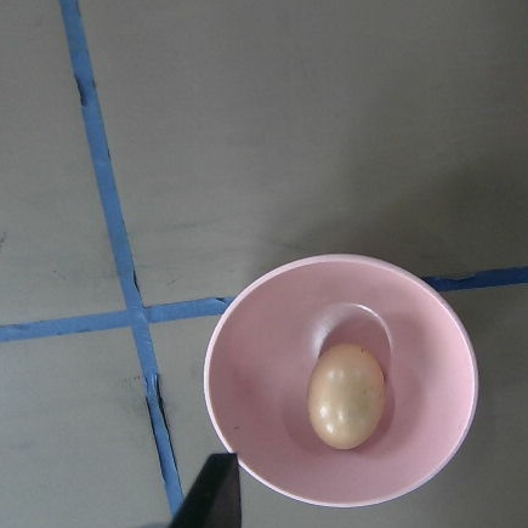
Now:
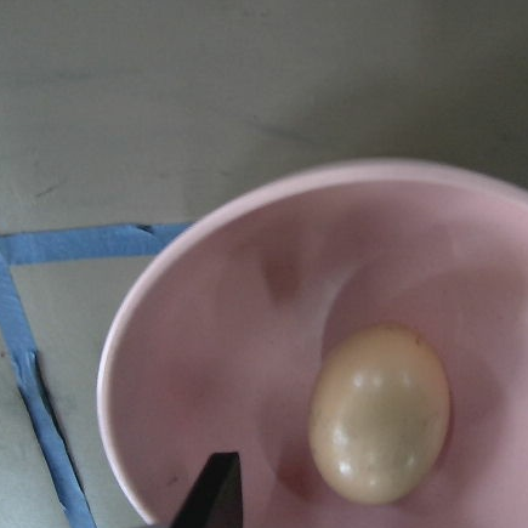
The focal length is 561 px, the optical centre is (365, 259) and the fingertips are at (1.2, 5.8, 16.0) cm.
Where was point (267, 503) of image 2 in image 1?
[285, 449]
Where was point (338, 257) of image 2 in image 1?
[322, 309]
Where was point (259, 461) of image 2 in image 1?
[280, 427]
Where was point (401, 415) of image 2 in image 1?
[355, 393]
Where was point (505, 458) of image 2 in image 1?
[421, 422]
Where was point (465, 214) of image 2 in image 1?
[384, 282]
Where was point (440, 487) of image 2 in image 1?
[387, 444]
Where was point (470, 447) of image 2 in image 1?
[404, 418]
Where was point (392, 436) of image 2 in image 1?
[350, 406]
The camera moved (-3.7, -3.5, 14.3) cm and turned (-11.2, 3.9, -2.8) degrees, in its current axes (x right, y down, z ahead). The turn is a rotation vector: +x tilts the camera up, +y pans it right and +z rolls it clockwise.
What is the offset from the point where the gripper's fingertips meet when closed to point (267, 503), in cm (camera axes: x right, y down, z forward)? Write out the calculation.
In image 1: (285, 449)
Lens distortion: small
Without the rotation = (285, 449) rotated by (11.2, -3.9, 2.8) degrees = (244, 330)
Disparity in y = 330 - 503 = -173 px
Pixels from centre = 330 - 259 = 71 px
Depth = (focal length × move down - pixels from centre × move ahead) / disparity = (561 × (-3.5) - 71 × 14.3) / (-173) = (-1963.5 - 1015.3) / (-173) = -2978.8 / (-173) = 17.2 cm
Right of the camera = (x - centre x) × depth / focal length = (267 - 365) × 17.2 / 561 = -3.0 cm
Down from the camera = (y - centre y) × depth / focal length = (503 - 259) × 17.2 / 561 = 7.5 cm
Offset = (right, down, depth) - fingertips = (-3.0, 7.5, 17.2) - (1.2, 5.8, 16.0) = (-4.2, 1.7, 1.2) cm
Between the fingers? maybe
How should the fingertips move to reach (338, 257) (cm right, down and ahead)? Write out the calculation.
In image 1: (322, 309)
Lens distortion: small
Without the rotation = (322, 309) rotated by (11.2, -3.9, 2.8) degrees = (283, 196)
Disparity in y = 196 - 257 = -61 px
Pixels from centre = 196 - 259 = -63 px
Depth = (focal length × move down - pixels from centre × move ahead) / disparity = (561 × (-3.5) - (-63) × 14.3) / (-61) = (-1963.5 - (-900.9)) / (-61) = -1062.6 / (-61) = 17.4 cm
Right of the camera = (x - centre x) × depth / focal length = (338 - 365) × 17.4 / 561 = -0.8 cm
Down from the camera = (y - centre y) × depth / focal length = (257 - 259) × 17.4 / 561 = -0.1 cm
Offset = (right, down, depth) - fingertips = (-0.8, -0.1, 17.4) - (1.2, 5.8, 16.0) = (-2.0, -5.9, 1.4) cm
Between the fingers? no
